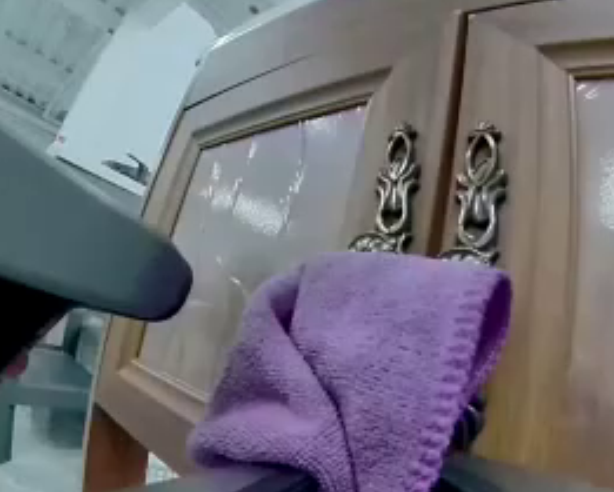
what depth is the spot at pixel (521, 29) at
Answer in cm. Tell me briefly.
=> The camera sees the spot at pixel (521, 29) at a depth of 13.9cm.
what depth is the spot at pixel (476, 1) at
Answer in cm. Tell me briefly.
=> The camera sees the spot at pixel (476, 1) at a depth of 16.4cm.
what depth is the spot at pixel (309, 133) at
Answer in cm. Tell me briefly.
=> The camera sees the spot at pixel (309, 133) at a depth of 21.9cm.
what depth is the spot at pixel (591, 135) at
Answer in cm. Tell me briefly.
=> The camera sees the spot at pixel (591, 135) at a depth of 11.1cm.
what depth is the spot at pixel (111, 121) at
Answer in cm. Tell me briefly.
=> The camera sees the spot at pixel (111, 121) at a depth of 308.1cm.
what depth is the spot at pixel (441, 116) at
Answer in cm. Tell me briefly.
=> The camera sees the spot at pixel (441, 116) at a depth of 15.1cm.
